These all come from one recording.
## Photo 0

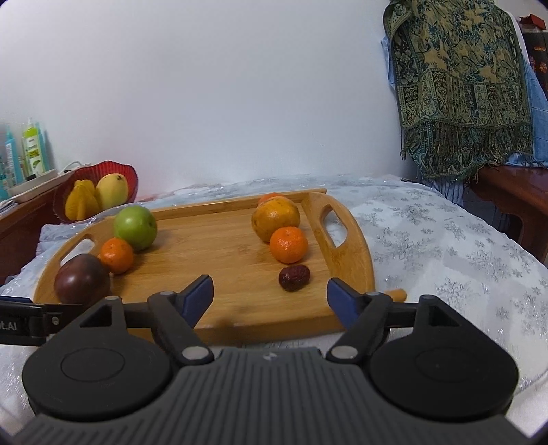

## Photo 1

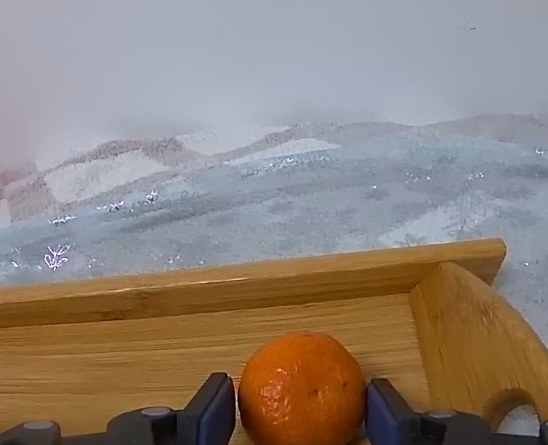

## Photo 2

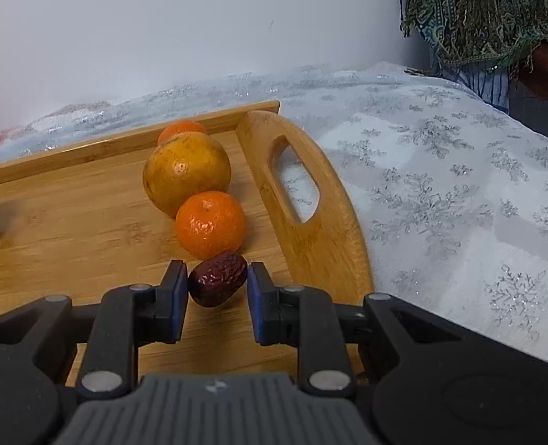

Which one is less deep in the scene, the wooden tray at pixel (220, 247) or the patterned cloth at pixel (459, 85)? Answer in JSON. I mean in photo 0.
{"result": "wooden tray"}

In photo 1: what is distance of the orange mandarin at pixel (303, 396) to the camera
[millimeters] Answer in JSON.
{"result_mm": 147}

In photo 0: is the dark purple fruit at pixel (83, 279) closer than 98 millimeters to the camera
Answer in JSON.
{"result": false}

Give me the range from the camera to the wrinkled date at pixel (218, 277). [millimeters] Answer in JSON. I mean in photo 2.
{"result_mm": 141}

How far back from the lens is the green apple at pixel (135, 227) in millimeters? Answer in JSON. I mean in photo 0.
{"result_mm": 272}

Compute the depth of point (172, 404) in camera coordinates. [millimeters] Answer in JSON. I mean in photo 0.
{"result_mm": 38}

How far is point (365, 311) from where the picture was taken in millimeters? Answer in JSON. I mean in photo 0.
{"result_mm": 80}

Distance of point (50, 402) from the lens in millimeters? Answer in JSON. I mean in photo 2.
{"result_mm": 48}

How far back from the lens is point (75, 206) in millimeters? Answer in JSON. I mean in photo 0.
{"result_mm": 386}

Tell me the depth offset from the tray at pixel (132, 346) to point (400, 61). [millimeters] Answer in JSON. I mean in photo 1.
{"result_mm": 259}

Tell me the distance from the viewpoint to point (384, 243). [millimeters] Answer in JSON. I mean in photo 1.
{"result_mm": 280}

